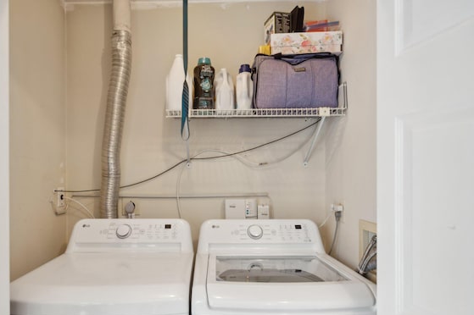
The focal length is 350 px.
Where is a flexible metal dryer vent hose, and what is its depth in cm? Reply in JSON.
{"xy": [114, 123], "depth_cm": 179.5}
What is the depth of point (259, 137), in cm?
194.5
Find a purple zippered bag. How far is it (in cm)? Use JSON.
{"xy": [295, 80], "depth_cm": 161.8}
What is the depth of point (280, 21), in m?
1.706
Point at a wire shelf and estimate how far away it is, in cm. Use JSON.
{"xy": [270, 110], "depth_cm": 163.5}
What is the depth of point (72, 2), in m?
1.949
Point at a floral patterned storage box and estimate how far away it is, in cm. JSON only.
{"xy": [306, 42], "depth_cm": 163.5}
